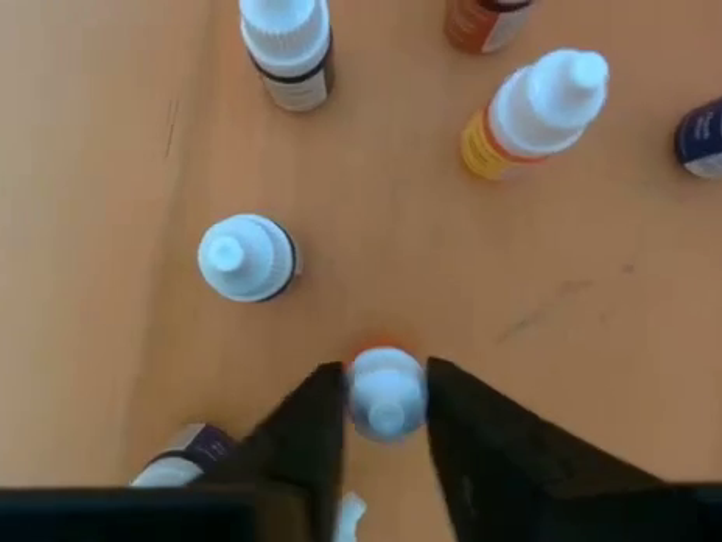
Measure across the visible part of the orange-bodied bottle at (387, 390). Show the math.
Actual size ≈ 1.8 cm
Edge pixels: (384, 347), (391, 442)
Size in pixels = √((391 - 384)² + (442 - 347)²) = 95 px
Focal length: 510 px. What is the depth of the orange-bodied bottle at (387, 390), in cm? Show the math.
Depth = focal length · actual size / size in pixels = 510 · 1.8 / 95 = 9.7 cm
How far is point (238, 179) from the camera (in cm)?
13.2
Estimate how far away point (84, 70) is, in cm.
13.2
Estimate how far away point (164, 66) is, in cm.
13.2
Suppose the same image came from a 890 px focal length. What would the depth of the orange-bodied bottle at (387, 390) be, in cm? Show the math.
Depth = focal length · actual size / size in pixels = 890 · 1.8 / 95 = 16.9 cm
